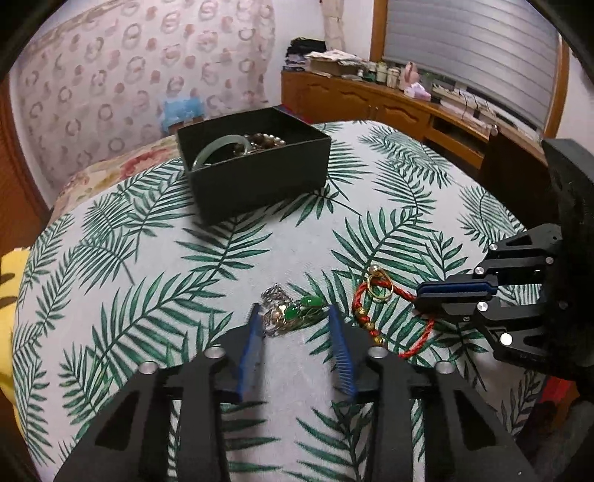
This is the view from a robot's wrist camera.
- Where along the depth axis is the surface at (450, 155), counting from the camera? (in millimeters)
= 975
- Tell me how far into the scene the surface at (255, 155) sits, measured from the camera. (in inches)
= 6.3
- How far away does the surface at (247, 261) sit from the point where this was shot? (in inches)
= 6.6
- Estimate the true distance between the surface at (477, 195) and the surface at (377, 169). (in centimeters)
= 16.9
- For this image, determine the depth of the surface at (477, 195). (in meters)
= 0.254
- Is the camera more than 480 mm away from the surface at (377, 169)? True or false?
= False
